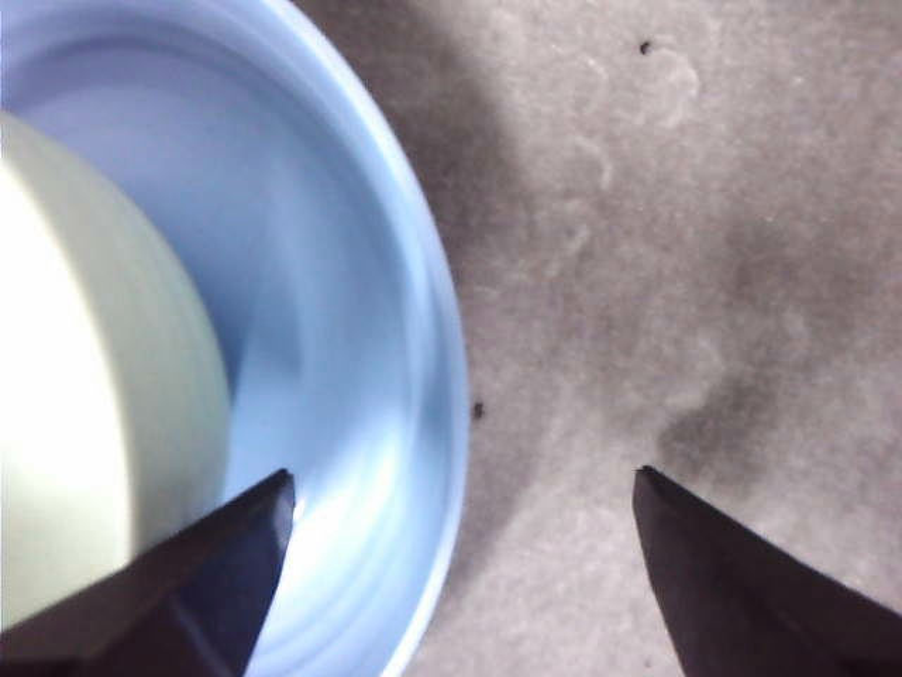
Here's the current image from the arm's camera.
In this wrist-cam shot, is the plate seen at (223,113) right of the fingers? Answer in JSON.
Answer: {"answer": false}
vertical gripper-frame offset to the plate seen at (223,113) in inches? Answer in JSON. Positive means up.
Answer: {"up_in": 2.6}
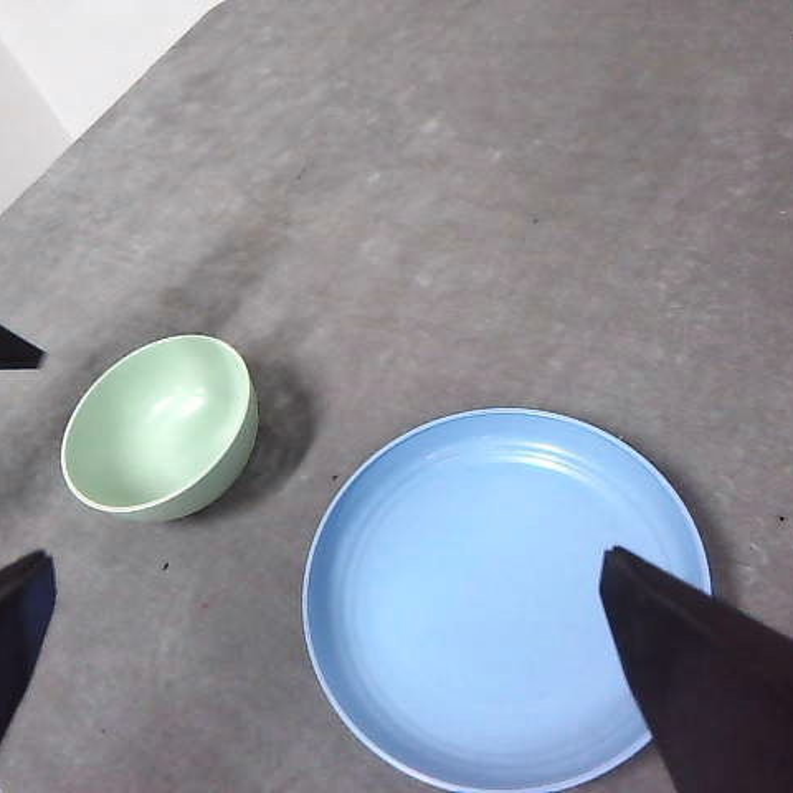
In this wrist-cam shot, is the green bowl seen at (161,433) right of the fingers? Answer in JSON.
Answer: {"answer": false}
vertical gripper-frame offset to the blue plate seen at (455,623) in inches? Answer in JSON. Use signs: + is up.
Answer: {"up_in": -7.1}
